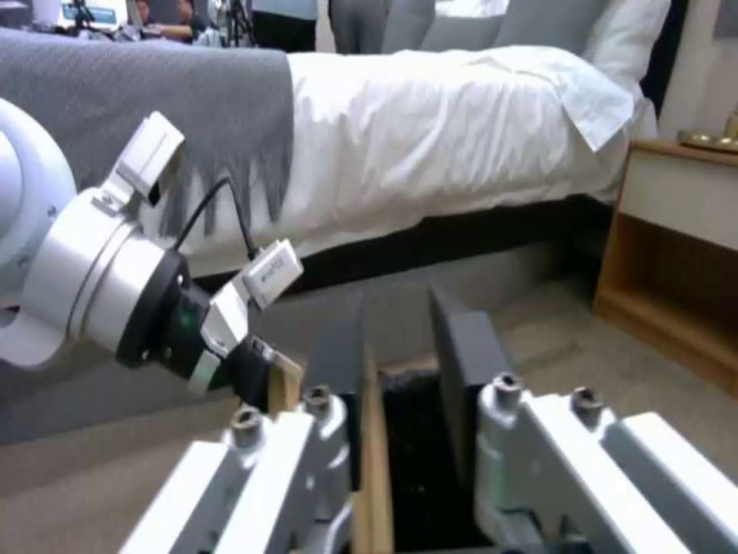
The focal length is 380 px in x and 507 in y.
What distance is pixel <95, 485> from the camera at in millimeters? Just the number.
670
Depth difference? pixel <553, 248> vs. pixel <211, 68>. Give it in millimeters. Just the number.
766
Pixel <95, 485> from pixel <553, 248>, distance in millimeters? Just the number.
1415
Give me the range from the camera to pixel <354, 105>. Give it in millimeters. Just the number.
724
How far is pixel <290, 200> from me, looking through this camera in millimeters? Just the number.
681
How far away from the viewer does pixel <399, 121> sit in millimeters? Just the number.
774
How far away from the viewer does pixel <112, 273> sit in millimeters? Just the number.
248
